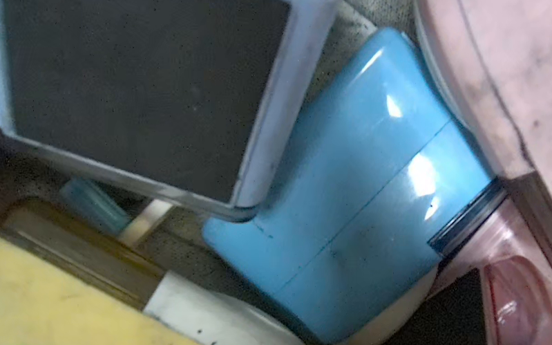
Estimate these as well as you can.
<question>Depth estimate for the spot at pixel <103, 95>, please.</question>
<answer>about 9.3 centimeters</answer>
<question>Depth estimate for the spot at pixel <439, 315>, please.</question>
<answer>about 12.2 centimeters</answer>
<question>Depth estimate for the spot at pixel <358, 149>, please.</question>
<answer>about 12.2 centimeters</answer>
<question>Depth estimate for the spot at pixel <169, 315>, please.</question>
<answer>about 10.5 centimeters</answer>
<question>Depth estimate for the spot at pixel <167, 117>, please.</question>
<answer>about 9.3 centimeters</answer>
<question>Depth estimate for the spot at pixel <253, 14>, please.</question>
<answer>about 8.1 centimeters</answer>
